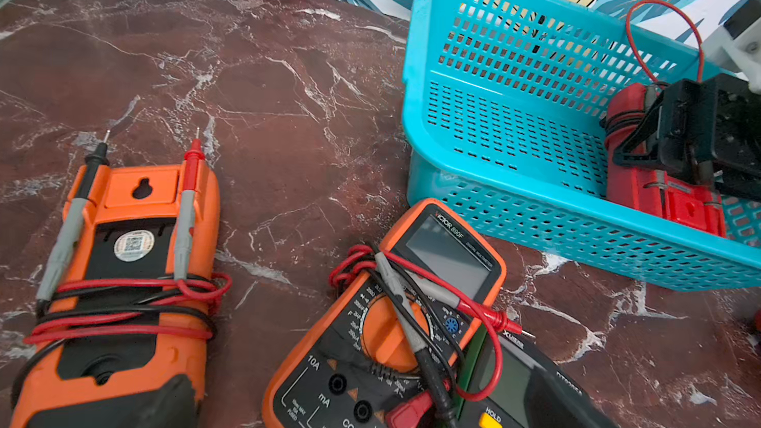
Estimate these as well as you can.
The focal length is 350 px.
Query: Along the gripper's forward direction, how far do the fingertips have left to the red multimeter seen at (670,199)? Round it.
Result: ~18 cm.
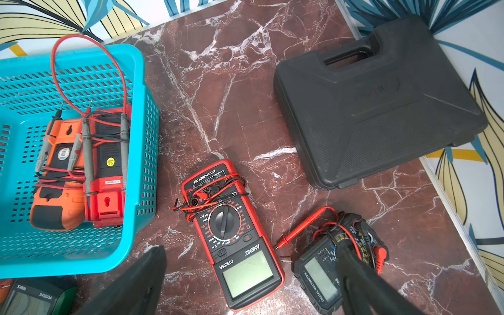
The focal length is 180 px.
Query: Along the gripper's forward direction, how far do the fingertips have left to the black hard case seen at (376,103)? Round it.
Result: ~18 cm.
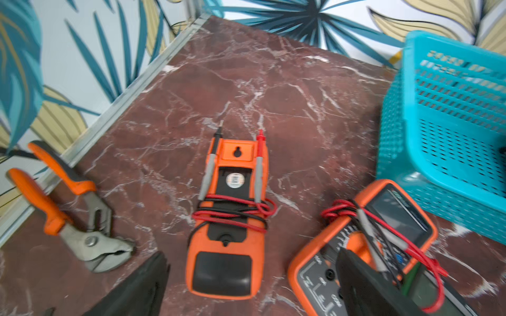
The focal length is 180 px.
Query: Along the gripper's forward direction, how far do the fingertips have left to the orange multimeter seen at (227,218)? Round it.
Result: ~8 cm.
